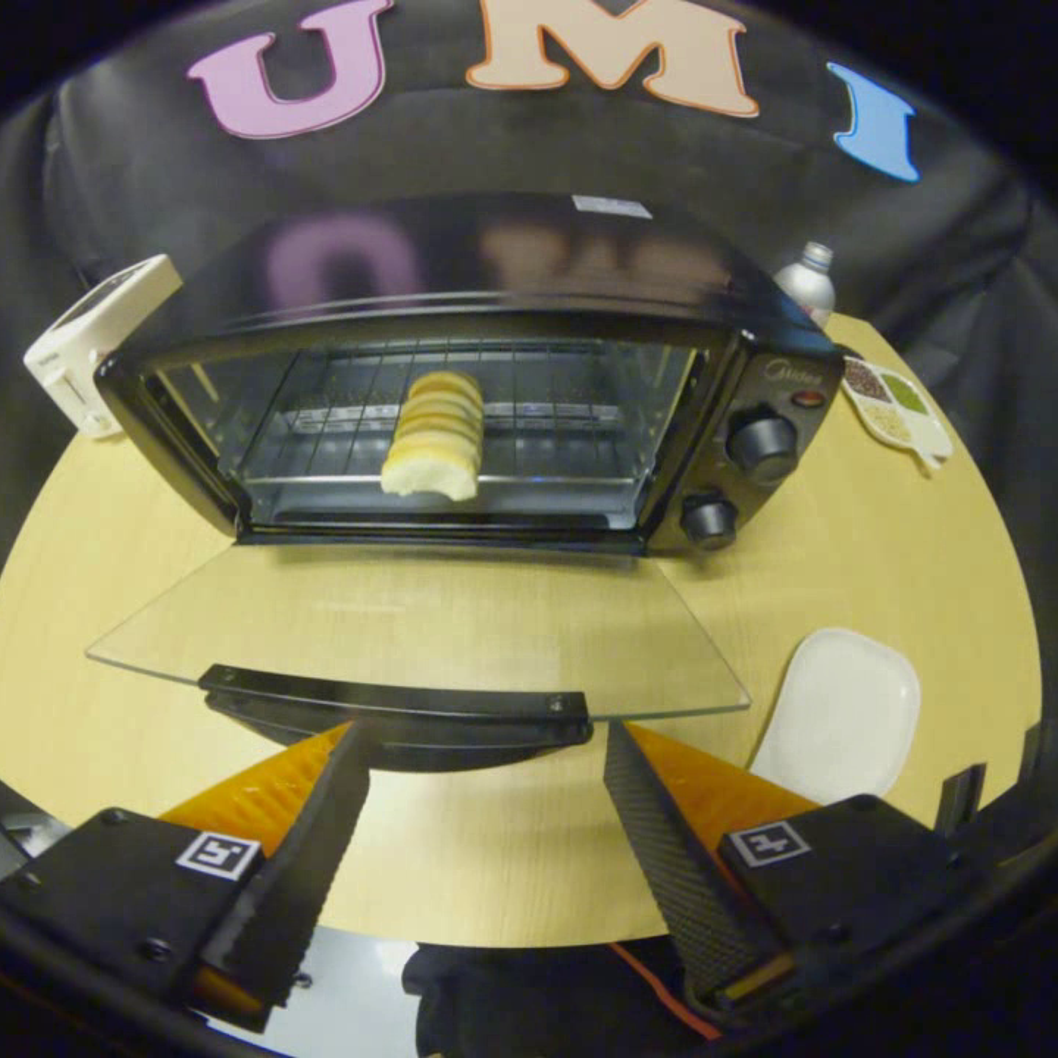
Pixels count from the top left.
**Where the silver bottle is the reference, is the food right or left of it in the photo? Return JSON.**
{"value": "left"}

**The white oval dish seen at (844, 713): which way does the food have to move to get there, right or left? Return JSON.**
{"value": "right"}

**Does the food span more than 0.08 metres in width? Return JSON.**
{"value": false}

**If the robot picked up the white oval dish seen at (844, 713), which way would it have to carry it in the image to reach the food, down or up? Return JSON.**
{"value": "up"}

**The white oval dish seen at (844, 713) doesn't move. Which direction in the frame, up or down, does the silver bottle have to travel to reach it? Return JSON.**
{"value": "down"}

